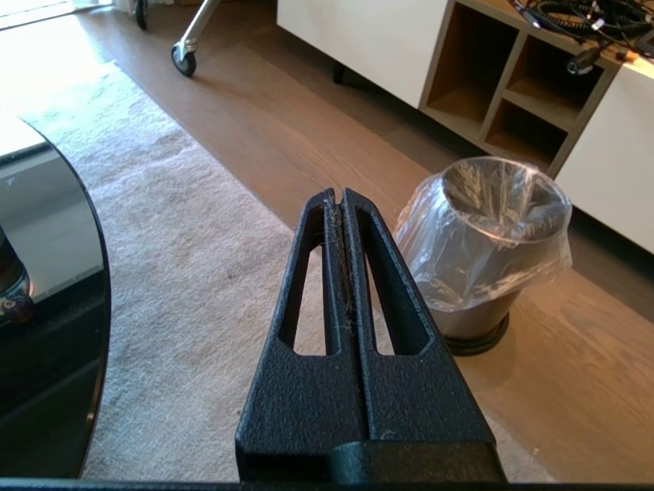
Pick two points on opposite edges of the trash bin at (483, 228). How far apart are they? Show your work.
Physical span ≈ 21.8 cm
Edge pixels: (449, 166), (519, 291)
Span in the image = √((519 − 449)² + (291 − 166)²) = 143 px
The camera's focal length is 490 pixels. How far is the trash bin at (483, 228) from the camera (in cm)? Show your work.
Distance from the camera = focal length × physical span ÷ span in the image = 490 × 21.8 ÷ 143 = 74.7 cm
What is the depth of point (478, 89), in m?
1.277
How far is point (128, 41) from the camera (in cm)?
165.1
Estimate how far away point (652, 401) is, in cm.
85.9
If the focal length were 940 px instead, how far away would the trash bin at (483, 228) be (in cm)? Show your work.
Distance from the camera = focal length × physical span ÷ span in the image = 940 × 21.8 ÷ 143 = 143.3 cm
